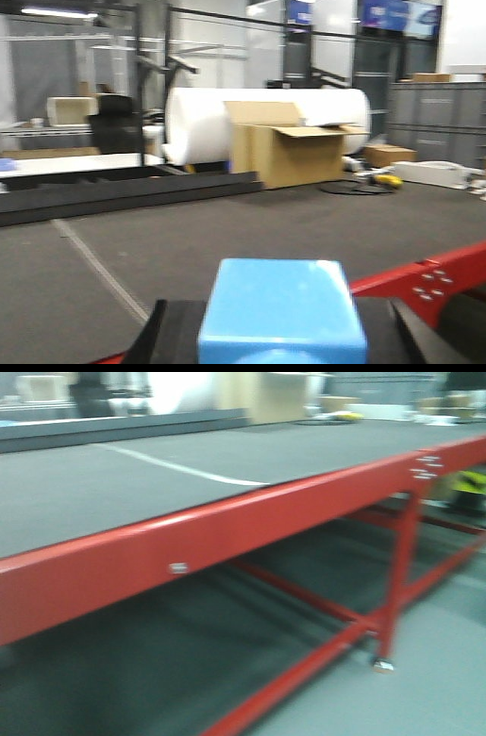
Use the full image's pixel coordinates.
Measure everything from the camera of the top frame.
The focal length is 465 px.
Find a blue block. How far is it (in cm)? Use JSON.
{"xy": [280, 297], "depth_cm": 9.6}
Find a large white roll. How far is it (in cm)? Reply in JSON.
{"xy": [198, 123], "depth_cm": 197.1}
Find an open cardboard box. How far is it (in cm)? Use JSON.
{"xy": [285, 151], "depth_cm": 179.4}
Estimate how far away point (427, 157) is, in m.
2.35
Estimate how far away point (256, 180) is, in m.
1.76
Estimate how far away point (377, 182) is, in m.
1.90
